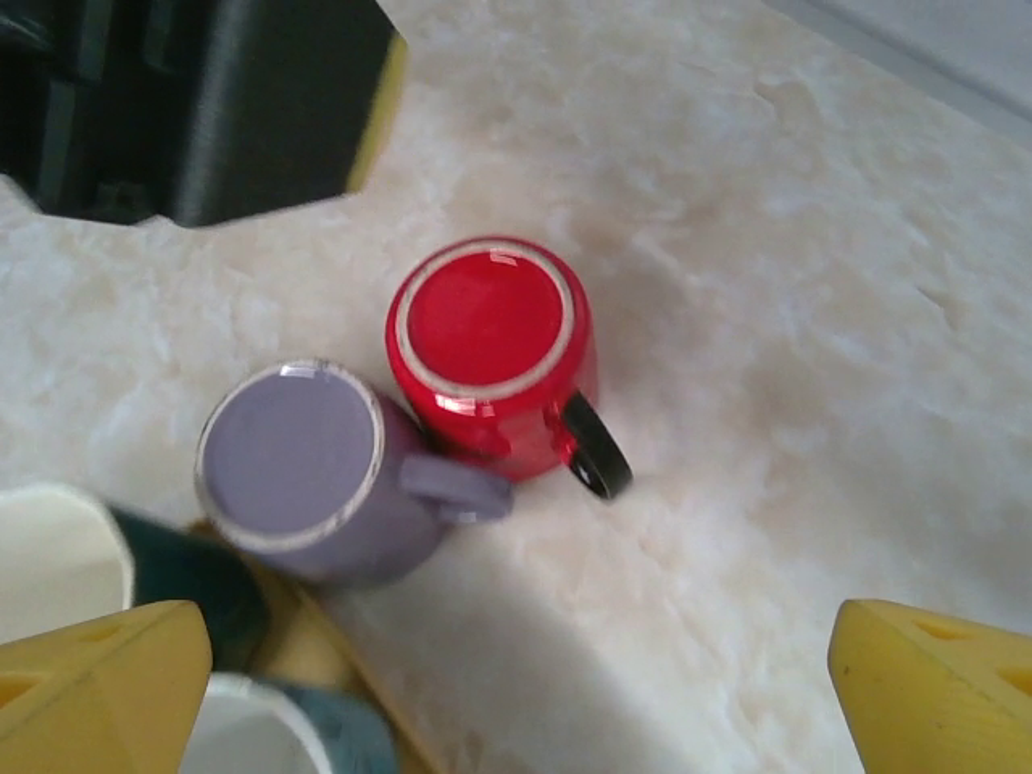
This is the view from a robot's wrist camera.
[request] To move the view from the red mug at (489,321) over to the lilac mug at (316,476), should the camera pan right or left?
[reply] left
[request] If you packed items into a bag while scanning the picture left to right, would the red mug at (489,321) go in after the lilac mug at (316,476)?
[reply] yes
